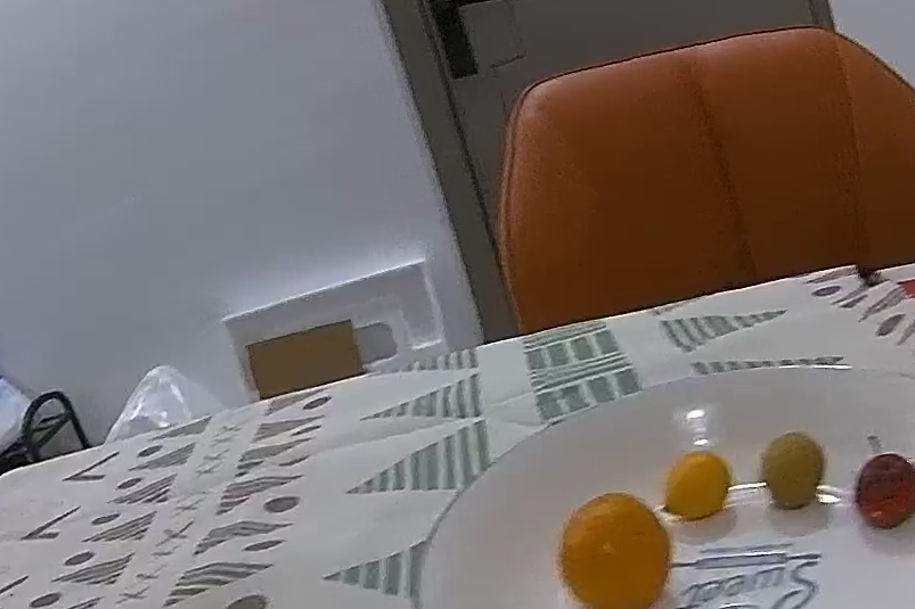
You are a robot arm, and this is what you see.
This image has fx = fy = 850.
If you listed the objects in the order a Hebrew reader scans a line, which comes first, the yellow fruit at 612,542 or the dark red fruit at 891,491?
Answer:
the dark red fruit
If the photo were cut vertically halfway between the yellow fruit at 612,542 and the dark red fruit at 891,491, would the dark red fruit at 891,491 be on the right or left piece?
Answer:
right
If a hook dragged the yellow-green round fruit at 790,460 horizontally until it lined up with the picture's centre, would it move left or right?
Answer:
left
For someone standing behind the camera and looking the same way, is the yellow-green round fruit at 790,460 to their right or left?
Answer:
right
